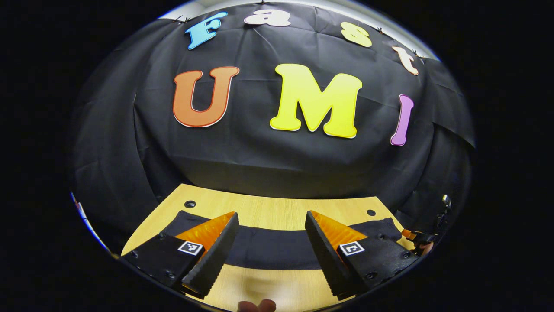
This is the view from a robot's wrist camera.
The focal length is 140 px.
Of the point at (355, 183) and the point at (195, 100), which has the smaller depth?
Options: the point at (195, 100) | the point at (355, 183)
the point at (195, 100)
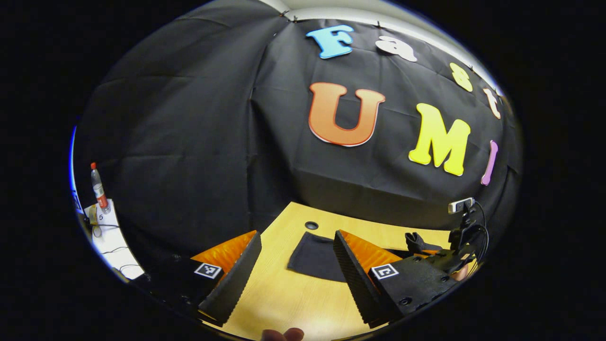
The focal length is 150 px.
Of the jeans at (312, 255) and the point at (324, 90), which has the smaller depth?
Options: the jeans at (312, 255) | the point at (324, 90)
the jeans at (312, 255)
